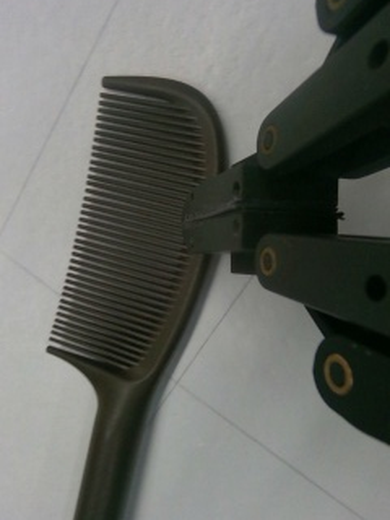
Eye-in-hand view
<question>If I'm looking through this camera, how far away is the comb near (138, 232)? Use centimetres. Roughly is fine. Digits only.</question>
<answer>13</answer>
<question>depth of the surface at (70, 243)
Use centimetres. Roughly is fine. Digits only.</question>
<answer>14</answer>
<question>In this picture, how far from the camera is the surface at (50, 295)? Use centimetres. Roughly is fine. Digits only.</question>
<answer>14</answer>
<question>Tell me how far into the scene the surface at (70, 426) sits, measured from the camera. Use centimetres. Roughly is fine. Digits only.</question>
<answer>15</answer>
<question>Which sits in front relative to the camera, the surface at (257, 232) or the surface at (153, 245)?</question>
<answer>surface at (257, 232)</answer>
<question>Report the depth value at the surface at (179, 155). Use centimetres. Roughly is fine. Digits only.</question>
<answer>12</answer>
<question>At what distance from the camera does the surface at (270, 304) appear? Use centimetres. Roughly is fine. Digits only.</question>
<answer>13</answer>
